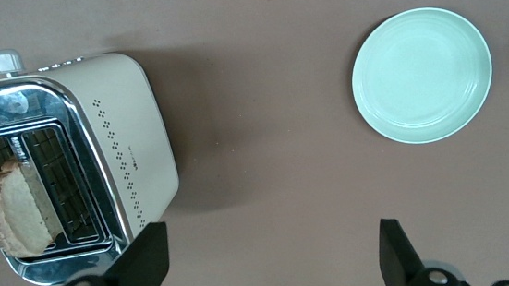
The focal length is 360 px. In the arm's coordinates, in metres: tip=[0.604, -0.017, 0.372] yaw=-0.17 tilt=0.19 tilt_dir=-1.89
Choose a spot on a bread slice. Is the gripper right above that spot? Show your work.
Bread slice: pixel (30, 222)
Spot straight below the gripper: (298, 64)
Offset right in the picture ≈ -0.280 m
Offset up in the picture ≈ -0.125 m
Picture right, in the arm's axes = (cos(yaw), sin(yaw)) = (cos(-0.17), sin(-0.17)) = (0.986, -0.169)
Picture up, in the arm's axes = (-sin(yaw), cos(yaw)) = (0.169, 0.986)
Move = offset right × picture right + offset up × picture up = -0.280 × (0.986, -0.169) + (-0.125) × (0.169, 0.986) = (-0.297, -0.076) m
Goal = tip + move = (0.604, -0.017) + (-0.297, -0.076) = (0.307, -0.093) m
Distance to move = √((-0.297)² + (-0.076)²) = 0.307 m
Lined up (within 0.02 m)? 0.307 ≥ 0.02, so no
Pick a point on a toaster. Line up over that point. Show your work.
Toaster: pixel (80, 121)
Spot straight below the gripper: (298, 64)
Offset right in the picture ≈ -0.220 m
Offset up in the picture ≈ -0.019 m
Picture right, in the arm's axes = (cos(yaw), sin(yaw)) = (cos(-0.17), sin(-0.17)) = (0.986, -0.169)
Picture up, in the arm's axes = (-sin(yaw), cos(yaw)) = (0.169, 0.986)
Move = offset right × picture right + offset up × picture up = -0.220 × (0.986, -0.169) + (-0.019) × (0.169, 0.986) = (-0.220, 0.018) m
Goal = tip + move = (0.604, -0.017) + (-0.220, 0.018) = (0.384, 0.001) m
Distance to move = √((-0.220)² + 0.018²) = 0.221 m
Lined up to begin with (within 0.02 m)? 0.221 ≥ 0.02, so no
